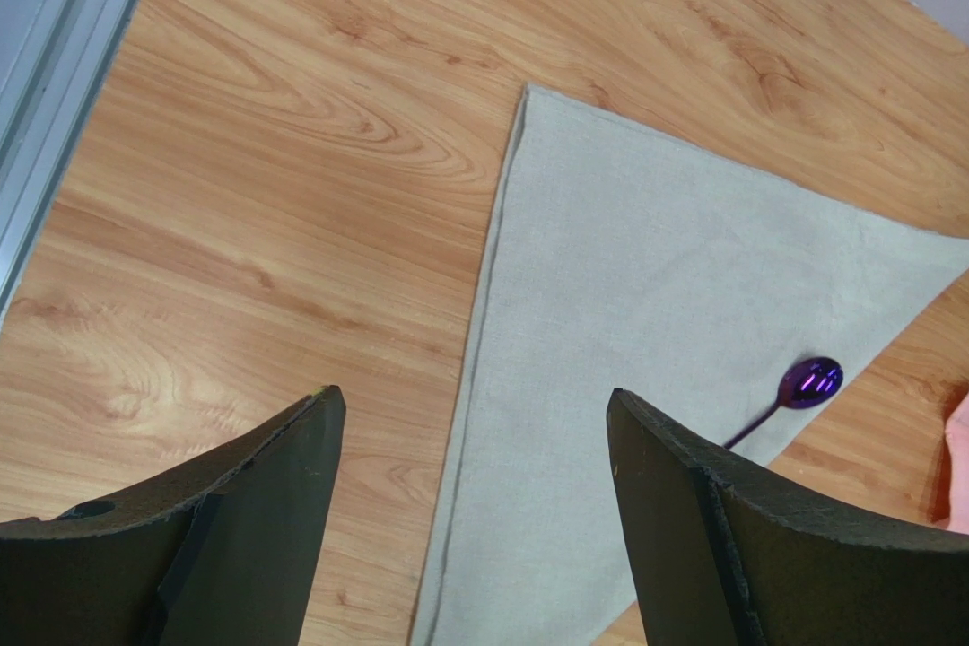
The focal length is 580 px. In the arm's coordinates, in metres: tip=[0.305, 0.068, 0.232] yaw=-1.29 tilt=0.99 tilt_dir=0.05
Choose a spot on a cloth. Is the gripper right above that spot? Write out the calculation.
Cloth: at (678, 272)
Spot straight below the gripper: (356, 384)
Offset right in the picture ≈ 0.238 m
Offset up in the picture ≈ 0.086 m
Picture right, in the arm's axes = (cos(yaw), sin(yaw)) = (cos(-1.29), sin(-1.29)) = (0.277, -0.961)
Picture up, in the arm's axes = (-sin(yaw), cos(yaw)) = (0.961, 0.277)
Move = offset right × picture right + offset up × picture up = 0.238 × (0.277, -0.961) + 0.086 × (0.961, 0.277) = (0.149, -0.205) m
New position = tip + move = (0.305, 0.068) + (0.149, -0.205) = (0.454, -0.137) m
Distance to move = √(0.149² + (-0.205)²) = 0.253 m
Lined up (within 0.02 m)? 0.253 ≥ 0.02, so no
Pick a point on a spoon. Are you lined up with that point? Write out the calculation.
Spoon: at (814, 378)
Spot straight below the gripper: (356, 384)
Offset right in the picture ≈ 0.355 m
Offset up in the picture ≈ 0.007 m
Picture right, in the arm's axes = (cos(yaw), sin(yaw)) = (cos(-1.29), sin(-1.29)) = (0.277, -0.961)
Picture up, in the arm's axes = (-sin(yaw), cos(yaw)) = (0.961, 0.277)
Move = offset right × picture right + offset up × picture up = 0.355 × (0.277, -0.961) + 0.007 × (0.961, 0.277) = (0.105, -0.339) m
New position = tip + move = (0.305, 0.068) + (0.105, -0.339) = (0.410, -0.271) m
Distance to move = √(0.105² + (-0.339)²) = 0.355 m
Lined up (within 0.02 m)? 0.355 ≥ 0.02, so no
